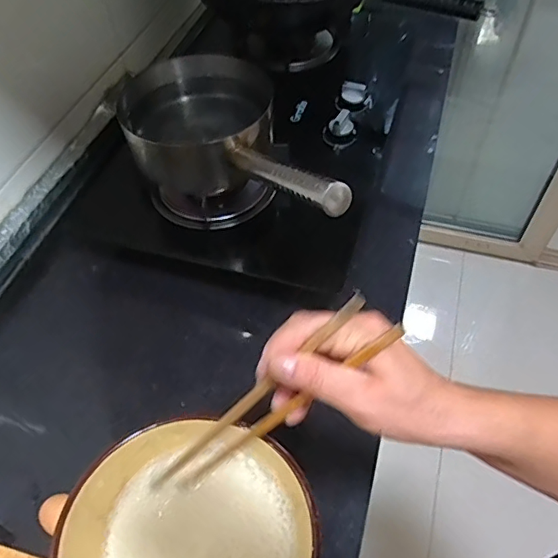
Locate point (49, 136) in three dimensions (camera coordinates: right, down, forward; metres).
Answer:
(-0.352, -0.218, 0.781)

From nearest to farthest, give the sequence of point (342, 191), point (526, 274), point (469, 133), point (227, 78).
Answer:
point (342, 191)
point (227, 78)
point (469, 133)
point (526, 274)

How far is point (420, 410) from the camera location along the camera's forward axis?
296 mm

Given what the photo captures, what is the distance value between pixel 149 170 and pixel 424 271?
130.2 centimetres

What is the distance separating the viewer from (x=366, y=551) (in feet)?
3.626

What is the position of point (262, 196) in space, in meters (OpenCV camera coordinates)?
(-0.023, -0.112, 0.695)

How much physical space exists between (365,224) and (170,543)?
1.813 ft

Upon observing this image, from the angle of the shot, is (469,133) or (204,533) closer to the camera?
(204,533)

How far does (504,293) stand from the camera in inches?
67.41

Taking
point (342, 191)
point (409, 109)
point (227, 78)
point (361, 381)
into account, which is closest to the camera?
point (361, 381)

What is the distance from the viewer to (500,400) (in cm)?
31.7

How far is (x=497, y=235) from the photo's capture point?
62.89 inches

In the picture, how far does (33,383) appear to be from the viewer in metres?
0.667

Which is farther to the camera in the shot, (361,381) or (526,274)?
(526,274)

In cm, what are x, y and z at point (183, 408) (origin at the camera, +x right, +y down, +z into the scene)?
(-11.8, 16.0, 63.2)

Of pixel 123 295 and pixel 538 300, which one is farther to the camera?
pixel 538 300

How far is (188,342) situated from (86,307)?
0.549ft

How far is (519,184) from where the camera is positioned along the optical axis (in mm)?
1512

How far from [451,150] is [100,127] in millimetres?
1015

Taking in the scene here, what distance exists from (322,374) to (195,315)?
0.439 m

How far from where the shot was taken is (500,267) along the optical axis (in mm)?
1645

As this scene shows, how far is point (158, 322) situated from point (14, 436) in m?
0.219

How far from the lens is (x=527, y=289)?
1.671 m
